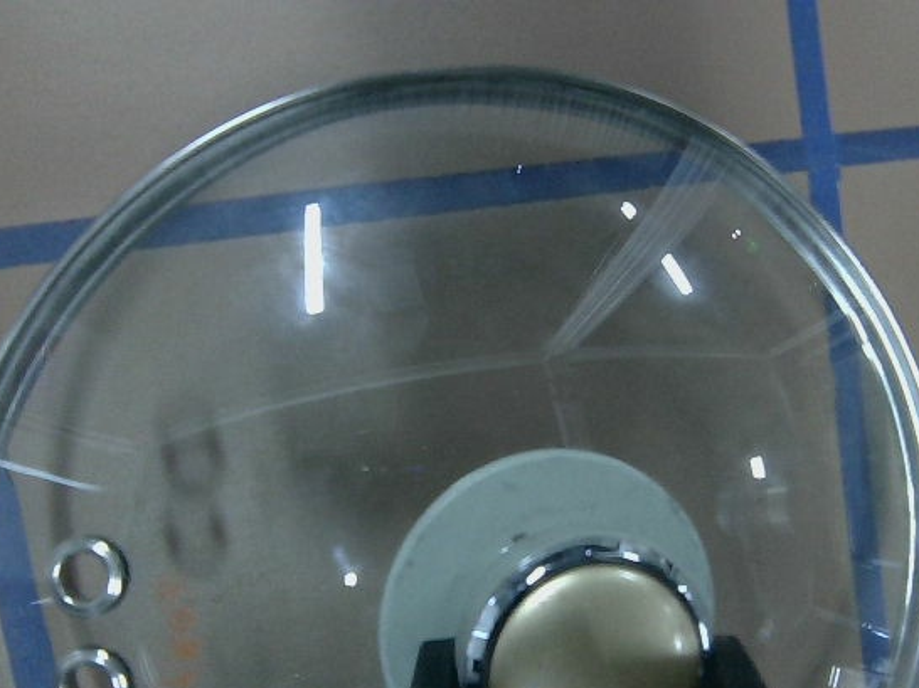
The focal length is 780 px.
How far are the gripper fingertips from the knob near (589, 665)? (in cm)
The gap from the gripper tips to the knob near (589, 665) is around 3.2 centimeters.
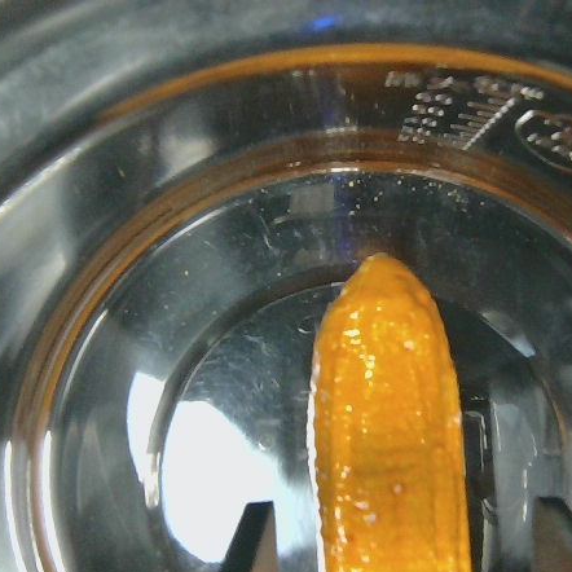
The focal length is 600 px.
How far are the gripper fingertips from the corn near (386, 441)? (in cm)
The gap from the gripper tips to the corn near (386, 441) is around 3.2 centimeters.
